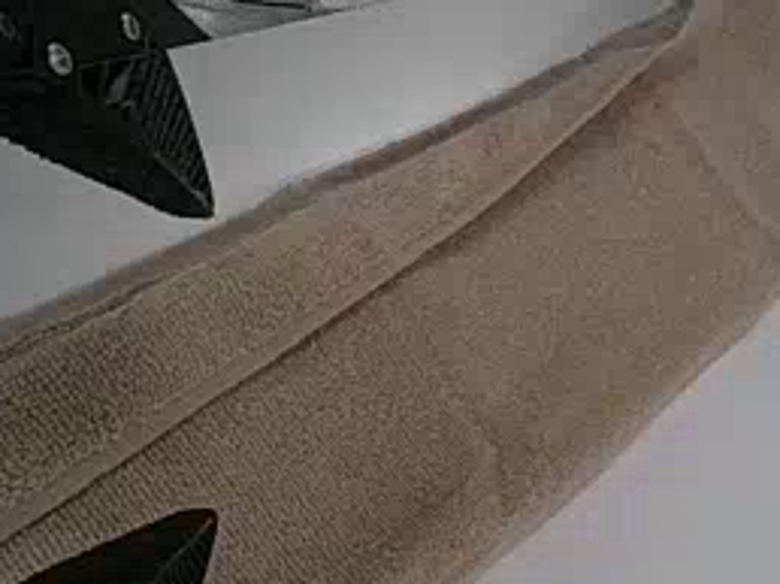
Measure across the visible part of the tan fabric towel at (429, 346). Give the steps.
Physical span ≈ 15.6 cm
Edges: (347, 166), (518, 540)
Span in pixels = √((518 − 347)² + (540 − 166)²) = 411 px
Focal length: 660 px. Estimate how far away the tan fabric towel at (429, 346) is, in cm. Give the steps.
Distance = focal length × physical span / span in pixels = 660 × 15.6 / 411 = 25.1 cm
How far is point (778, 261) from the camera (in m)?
0.330
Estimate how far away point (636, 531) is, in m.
0.257
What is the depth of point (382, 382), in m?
0.230
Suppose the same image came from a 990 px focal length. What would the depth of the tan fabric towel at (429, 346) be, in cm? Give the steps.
Distance = focal length × physical span / span in pixels = 990 × 15.6 / 411 = 37.6 cm
